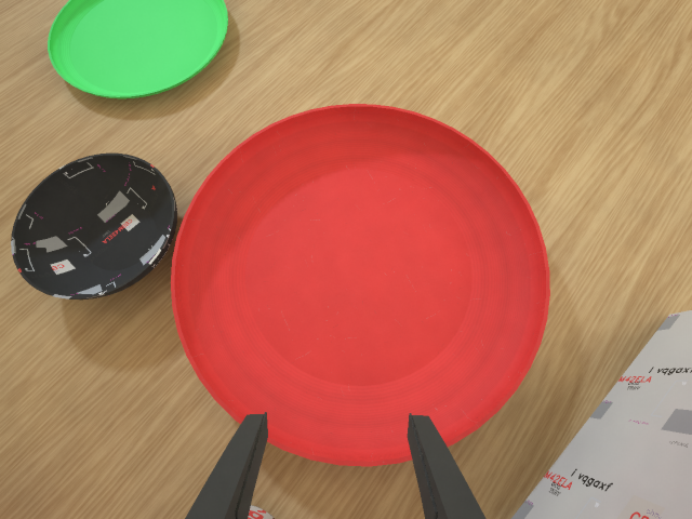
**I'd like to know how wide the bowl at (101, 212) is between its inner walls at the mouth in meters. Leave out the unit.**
0.11

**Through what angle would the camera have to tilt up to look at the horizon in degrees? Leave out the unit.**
71

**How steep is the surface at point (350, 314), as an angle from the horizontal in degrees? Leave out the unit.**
0

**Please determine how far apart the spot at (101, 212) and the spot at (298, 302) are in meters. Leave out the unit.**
0.18

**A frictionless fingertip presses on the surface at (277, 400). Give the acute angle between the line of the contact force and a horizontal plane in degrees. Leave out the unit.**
67

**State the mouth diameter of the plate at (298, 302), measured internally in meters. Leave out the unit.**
0.25

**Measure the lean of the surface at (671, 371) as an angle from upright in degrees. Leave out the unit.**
0

